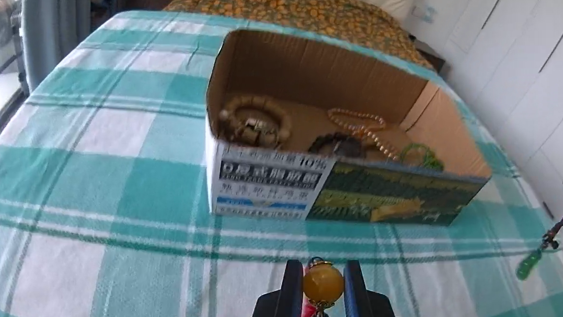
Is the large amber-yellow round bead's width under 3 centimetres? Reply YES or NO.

YES

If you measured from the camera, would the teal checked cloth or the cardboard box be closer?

the teal checked cloth

